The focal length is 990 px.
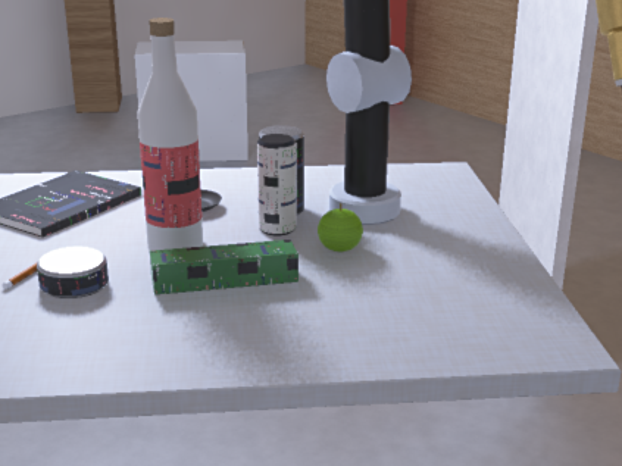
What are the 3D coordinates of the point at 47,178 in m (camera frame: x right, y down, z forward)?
(-0.423, -0.087, 1.610)

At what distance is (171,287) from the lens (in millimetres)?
1221

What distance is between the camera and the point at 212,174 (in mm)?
1635

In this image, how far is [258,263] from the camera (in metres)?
1.24

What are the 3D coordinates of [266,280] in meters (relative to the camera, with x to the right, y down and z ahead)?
(-0.056, 0.059, 1.246)

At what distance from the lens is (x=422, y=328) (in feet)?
3.75

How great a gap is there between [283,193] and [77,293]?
0.32m

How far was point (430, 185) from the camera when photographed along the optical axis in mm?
1590

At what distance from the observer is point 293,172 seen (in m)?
1.37

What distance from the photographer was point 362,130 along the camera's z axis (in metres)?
1.40

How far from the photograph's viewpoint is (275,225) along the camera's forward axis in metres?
1.39

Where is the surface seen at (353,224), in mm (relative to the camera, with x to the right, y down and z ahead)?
(57, -11, 1320)

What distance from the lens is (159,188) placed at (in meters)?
1.30
